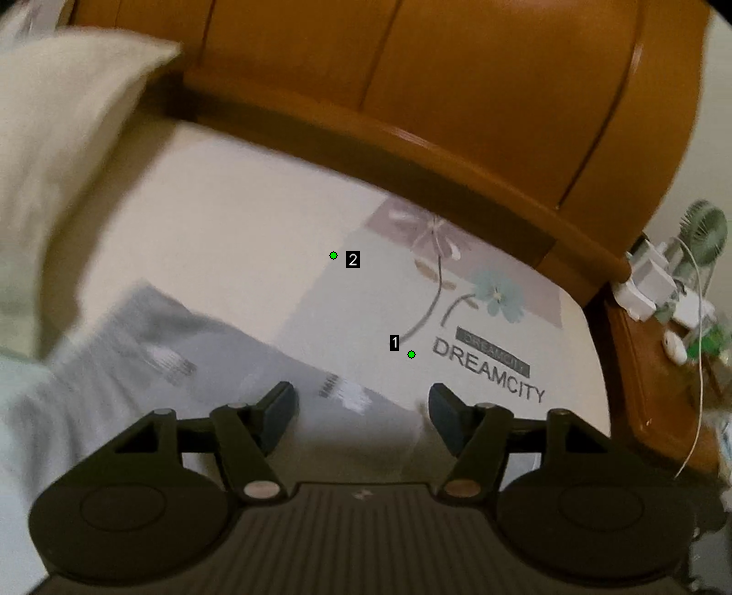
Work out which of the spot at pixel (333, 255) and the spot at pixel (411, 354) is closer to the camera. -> The spot at pixel (411, 354)
